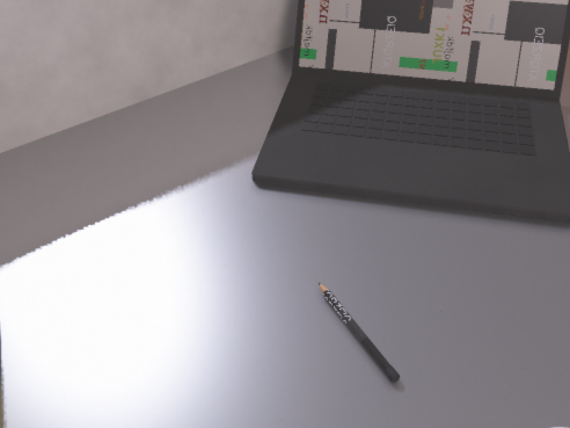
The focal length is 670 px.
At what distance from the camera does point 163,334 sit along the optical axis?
0.580 m

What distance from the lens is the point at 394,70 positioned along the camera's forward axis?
865 mm

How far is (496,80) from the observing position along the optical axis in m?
0.845

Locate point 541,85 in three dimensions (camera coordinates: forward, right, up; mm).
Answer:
(836, 319, 160)

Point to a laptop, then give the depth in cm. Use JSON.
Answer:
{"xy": [431, 63], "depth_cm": 85.5}

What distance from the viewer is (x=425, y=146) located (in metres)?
0.762

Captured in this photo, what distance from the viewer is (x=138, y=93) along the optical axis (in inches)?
33.67

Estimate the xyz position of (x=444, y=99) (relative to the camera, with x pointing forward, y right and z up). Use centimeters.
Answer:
(83.6, 19.8, 14.3)

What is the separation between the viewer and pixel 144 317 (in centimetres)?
59.5

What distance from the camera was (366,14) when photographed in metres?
0.857

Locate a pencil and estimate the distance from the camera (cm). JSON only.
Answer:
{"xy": [360, 335], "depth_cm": 56.7}

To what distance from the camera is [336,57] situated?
0.876 metres
